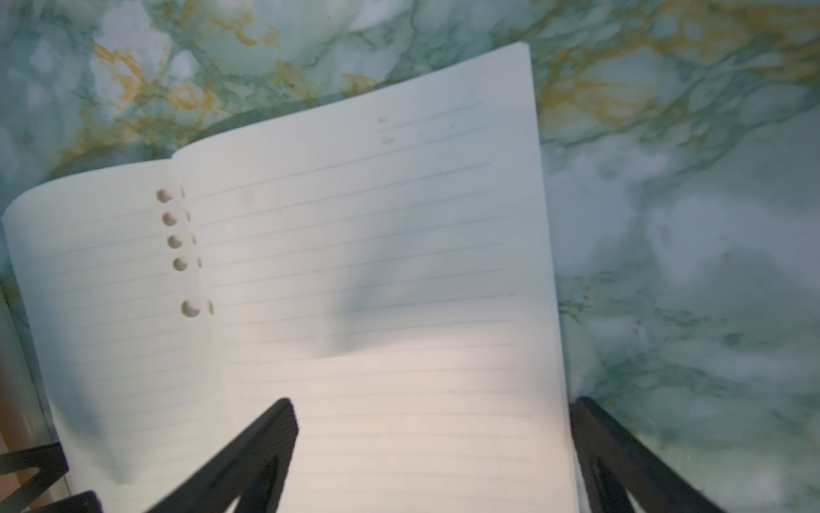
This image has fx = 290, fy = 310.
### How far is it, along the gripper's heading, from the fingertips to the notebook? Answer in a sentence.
The notebook is 38 mm ahead.

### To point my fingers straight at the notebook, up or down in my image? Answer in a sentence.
Go up to aim at the notebook.

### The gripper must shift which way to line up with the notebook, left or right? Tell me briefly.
Left, as far as I can tell.

